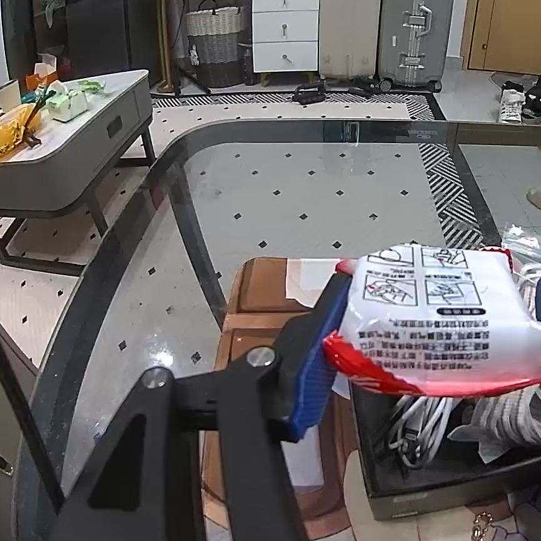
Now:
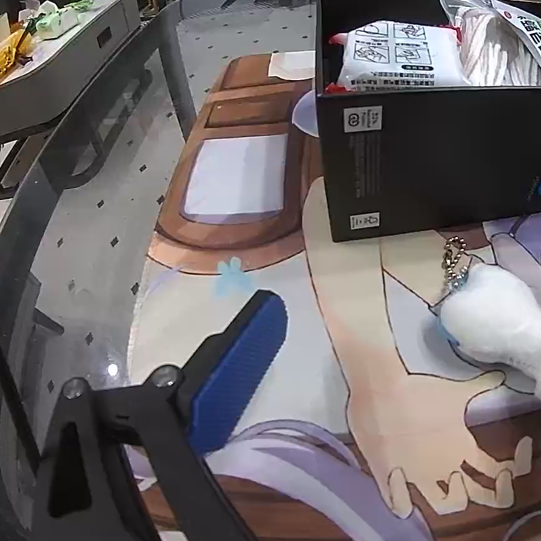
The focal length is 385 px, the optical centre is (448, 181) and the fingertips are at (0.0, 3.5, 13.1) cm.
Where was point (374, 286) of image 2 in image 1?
out of view
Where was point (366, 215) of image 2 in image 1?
[405, 498]
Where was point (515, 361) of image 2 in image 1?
out of view
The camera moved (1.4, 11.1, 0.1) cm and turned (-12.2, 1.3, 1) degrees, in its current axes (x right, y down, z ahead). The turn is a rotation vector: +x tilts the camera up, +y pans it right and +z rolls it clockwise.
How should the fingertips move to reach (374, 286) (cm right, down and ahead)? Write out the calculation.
Match in image 1: out of view, so can't triangulate
Depth by eye: about 15.3 cm
Right of the camera = (x - centre x) * depth / focal length = (374 - 448) * 15.3 / 385 = -2.9 cm
Down from the camera = (y - centre y) * depth / focal length = (286 - 181) * 15.3 / 385 = 4.2 cm
Offset = (right, down, depth) - fingertips = (-2.9, 4.2, 15.3) - (0.0, 3.5, 13.1) = (-2.9, 0.7, 2.2) cm
Would the fingertips close on that exact spot? no
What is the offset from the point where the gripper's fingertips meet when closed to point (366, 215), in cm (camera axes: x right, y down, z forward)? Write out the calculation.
Match in image 1: (405, 498)
Lens distortion: too large to triangulate
Depth by eye: about 15.9 cm
Right of the camera = (x - centre x) * depth / focal length = (366 - 448) * 15.9 / 385 = -3.4 cm
Down from the camera = (y - centre y) * depth / focal length = (215 - 181) * 15.9 / 385 = 1.4 cm
Offset = (right, down, depth) - fingertips = (-3.4, 1.4, 15.9) - (0.0, 3.5, 13.1) = (-3.4, -2.1, 2.8) cm
Would the fingertips close on that exact spot? no
